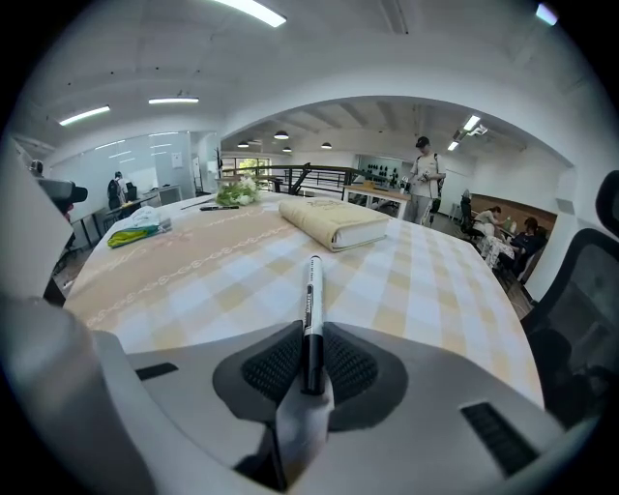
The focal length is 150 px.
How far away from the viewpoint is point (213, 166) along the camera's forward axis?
4.41 meters

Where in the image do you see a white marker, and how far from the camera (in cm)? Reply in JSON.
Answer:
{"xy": [311, 304], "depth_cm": 12.6}

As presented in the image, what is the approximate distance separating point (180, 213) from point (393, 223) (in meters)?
0.75

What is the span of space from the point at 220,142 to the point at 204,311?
6.35 metres

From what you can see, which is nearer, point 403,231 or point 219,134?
point 403,231

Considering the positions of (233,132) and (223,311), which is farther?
(233,132)

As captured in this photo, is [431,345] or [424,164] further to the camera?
[424,164]

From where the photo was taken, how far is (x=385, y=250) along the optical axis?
0.889ft

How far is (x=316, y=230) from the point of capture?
0.27 m

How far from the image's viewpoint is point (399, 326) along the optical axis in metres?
0.13

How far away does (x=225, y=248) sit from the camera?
0.24 meters

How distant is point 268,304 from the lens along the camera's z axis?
0.15 metres

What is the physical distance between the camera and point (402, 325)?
0.427 feet

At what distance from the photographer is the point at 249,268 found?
197 millimetres

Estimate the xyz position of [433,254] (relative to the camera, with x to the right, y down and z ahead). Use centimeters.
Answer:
(27.1, 0.8, 27.3)

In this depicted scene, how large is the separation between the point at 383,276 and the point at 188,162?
6.25 metres

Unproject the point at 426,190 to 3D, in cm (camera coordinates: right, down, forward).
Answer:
(172.0, -91.5, 180.4)

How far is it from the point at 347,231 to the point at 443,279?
0.622 feet
